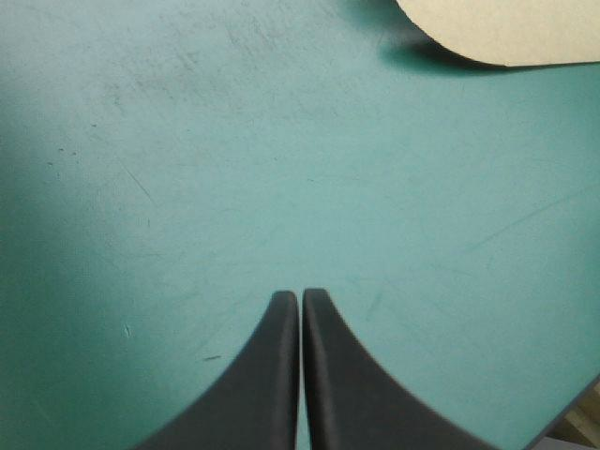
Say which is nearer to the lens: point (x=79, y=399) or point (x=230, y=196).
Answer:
point (x=79, y=399)
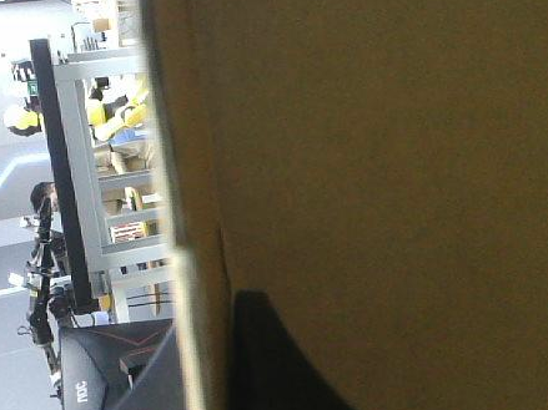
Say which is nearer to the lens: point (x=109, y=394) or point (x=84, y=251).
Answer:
point (x=109, y=394)
